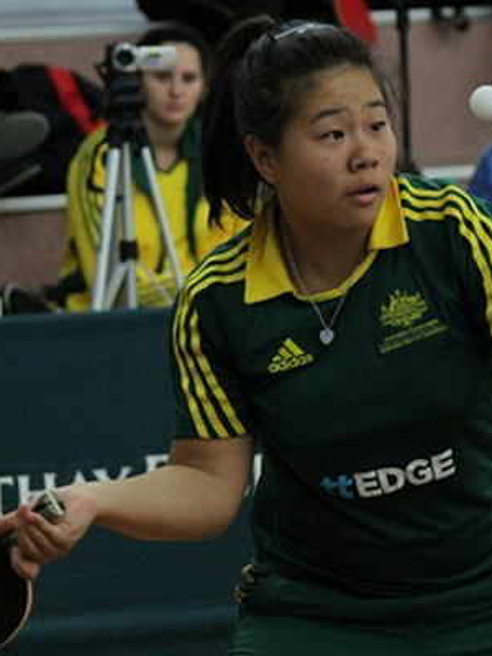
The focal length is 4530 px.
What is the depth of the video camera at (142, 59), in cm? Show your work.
Edge pixels: (107, 58), (177, 59)
Real size ~ 20.9 cm
Apparent size = sqrt((177 - 107)**2 + (59 - 58)**2) = 70 px
Depth = focal length * real size / apparent size = 4530 * 20.9 / 70 = 1352.5 cm
